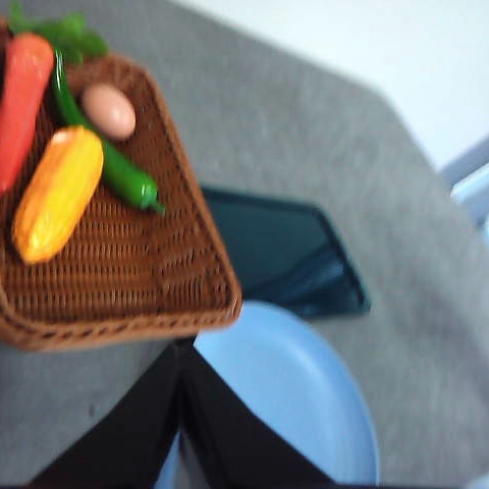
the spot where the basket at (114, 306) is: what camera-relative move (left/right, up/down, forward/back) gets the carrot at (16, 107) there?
right by 7.7 cm, then down by 15.6 cm, then back by 0.2 cm
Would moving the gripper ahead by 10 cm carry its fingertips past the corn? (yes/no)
no
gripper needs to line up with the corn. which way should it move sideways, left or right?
left
